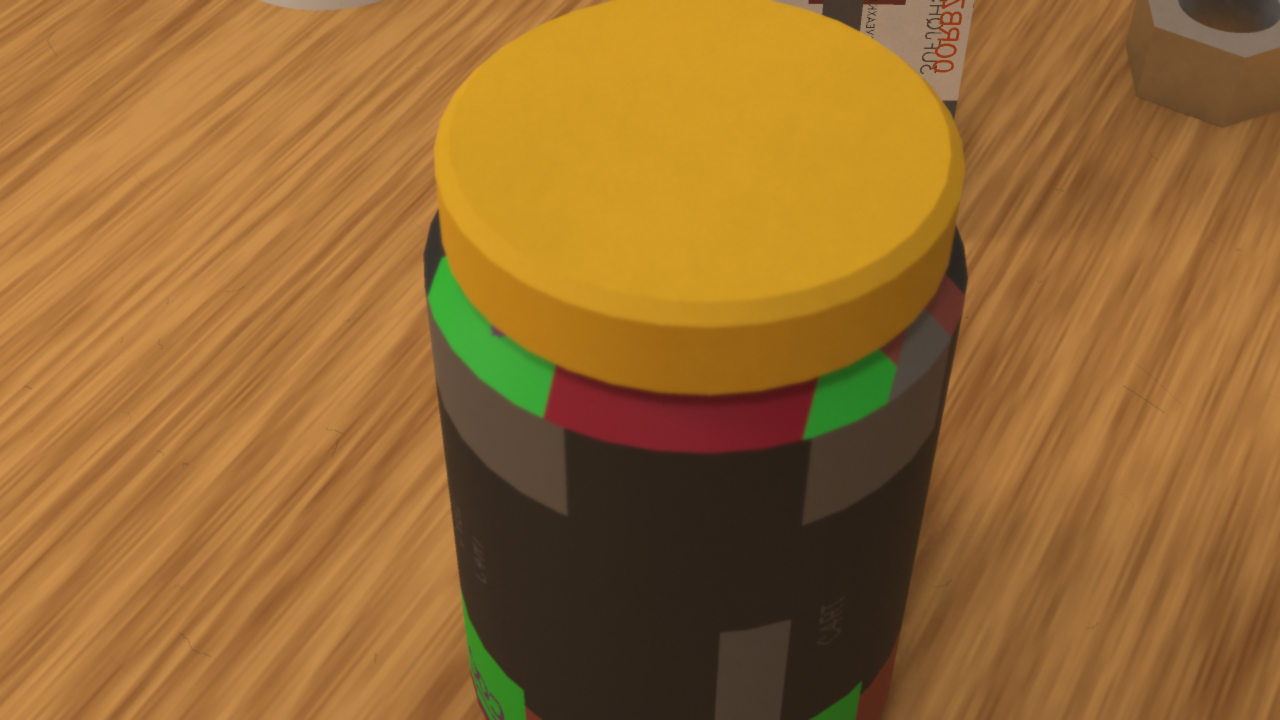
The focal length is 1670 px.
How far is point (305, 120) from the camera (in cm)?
40.0
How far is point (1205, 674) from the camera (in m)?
0.29
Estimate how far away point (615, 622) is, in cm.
22.5
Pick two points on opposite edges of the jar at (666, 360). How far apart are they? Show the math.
Actual span ≈ 6.7 cm
Opposite edges: (433, 360), (952, 360)
Span in pixels = 952 − 433 = 519 px
